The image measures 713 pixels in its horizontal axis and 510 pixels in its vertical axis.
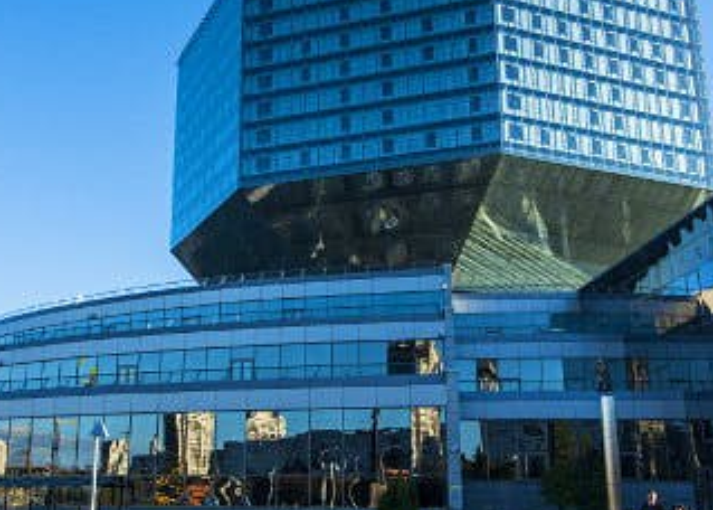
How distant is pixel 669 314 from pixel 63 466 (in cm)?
3856

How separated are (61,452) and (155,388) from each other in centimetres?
656

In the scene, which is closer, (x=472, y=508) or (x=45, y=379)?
(x=472, y=508)

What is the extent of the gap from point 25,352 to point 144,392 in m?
14.4

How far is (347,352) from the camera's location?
50.8 metres

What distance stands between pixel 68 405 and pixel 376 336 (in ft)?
59.3

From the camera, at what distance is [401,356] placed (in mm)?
50047

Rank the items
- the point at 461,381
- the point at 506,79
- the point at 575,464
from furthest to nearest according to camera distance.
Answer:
1. the point at 506,79
2. the point at 461,381
3. the point at 575,464

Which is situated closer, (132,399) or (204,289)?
(132,399)

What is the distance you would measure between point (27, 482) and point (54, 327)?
20924 mm

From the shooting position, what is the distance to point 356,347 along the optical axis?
50707mm

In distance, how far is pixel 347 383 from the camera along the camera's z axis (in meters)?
47.7

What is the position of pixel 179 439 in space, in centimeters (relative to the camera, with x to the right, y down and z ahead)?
(-962, 1006, 4858)

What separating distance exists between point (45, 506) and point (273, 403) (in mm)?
14721

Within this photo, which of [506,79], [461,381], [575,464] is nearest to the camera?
[575,464]

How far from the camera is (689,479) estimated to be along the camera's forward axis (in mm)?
50273

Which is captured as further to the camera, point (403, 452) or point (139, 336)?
point (139, 336)

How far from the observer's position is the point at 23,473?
50814mm

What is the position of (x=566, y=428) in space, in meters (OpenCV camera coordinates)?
(12.02, 9.94, 51.33)

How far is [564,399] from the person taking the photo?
51.9 metres

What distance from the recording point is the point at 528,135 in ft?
258

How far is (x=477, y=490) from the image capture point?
4970 cm

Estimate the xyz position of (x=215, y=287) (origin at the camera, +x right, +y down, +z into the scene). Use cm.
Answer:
(-932, 217, 5905)
